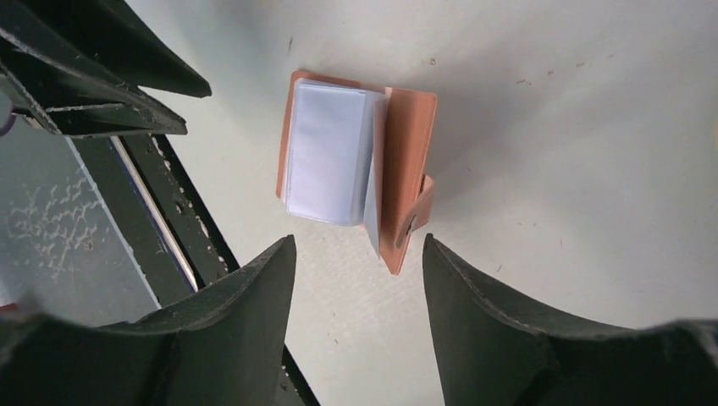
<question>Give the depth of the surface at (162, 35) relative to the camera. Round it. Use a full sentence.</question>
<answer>Relative to the camera, the surface at (162, 35) sits at a depth of 0.34 metres.</answer>
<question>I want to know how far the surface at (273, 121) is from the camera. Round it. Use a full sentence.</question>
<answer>The range from the camera to the surface at (273, 121) is 0.30 metres.</answer>
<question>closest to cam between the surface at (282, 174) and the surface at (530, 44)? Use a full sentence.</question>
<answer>When the surface at (282, 174) and the surface at (530, 44) are compared by distance to the camera, the closer is the surface at (530, 44).</answer>
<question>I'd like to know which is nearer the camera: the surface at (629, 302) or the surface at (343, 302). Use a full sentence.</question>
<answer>Weighing the surface at (629, 302) against the surface at (343, 302) for camera distance, the nearer is the surface at (629, 302).</answer>
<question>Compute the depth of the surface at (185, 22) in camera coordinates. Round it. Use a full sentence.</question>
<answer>From the viewpoint of this photo, the surface at (185, 22) is 0.33 metres away.</answer>
